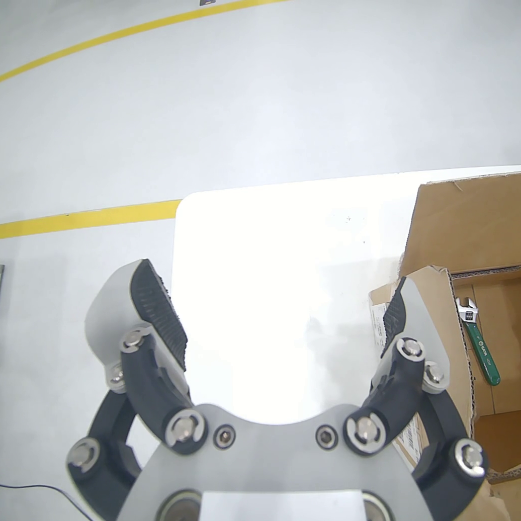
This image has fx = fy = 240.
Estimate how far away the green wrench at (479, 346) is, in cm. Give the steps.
Actual span: about 14.8 cm
Edges: (464, 299), (492, 385)
Apparent span = sqrt((492 - 464)^2 + (385 - 299)^2) = 90 px
Depth = focal length * actual span / apparent span = 240 * 14.8 / 90 = 39.5 cm
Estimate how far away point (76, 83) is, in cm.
151.8
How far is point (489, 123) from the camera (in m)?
1.146
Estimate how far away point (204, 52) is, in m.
1.427
